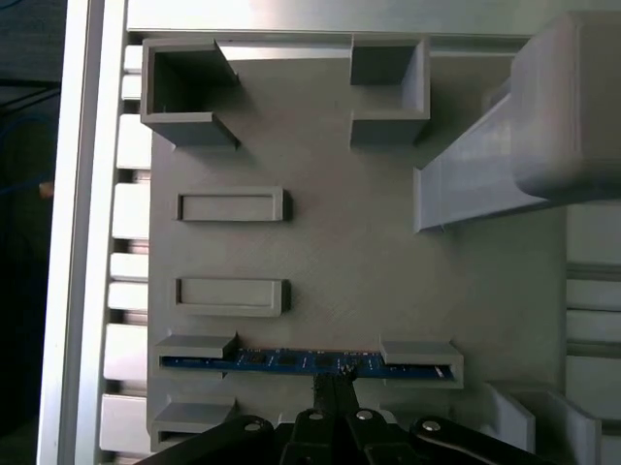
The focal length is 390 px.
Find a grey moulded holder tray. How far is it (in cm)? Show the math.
Location: (188, 70)
Edge pixels: (189, 39), (189, 145)
Span in the image = 145 − 39 = 106 px
Actual span ≈ 5.1 cm
Distance from the camera = focal length × actual span ÷ span in the image = 390 × 5.1 ÷ 106 = 18.8 cm
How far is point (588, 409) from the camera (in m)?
0.20
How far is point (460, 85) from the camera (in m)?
0.20
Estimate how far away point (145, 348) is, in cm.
21.2
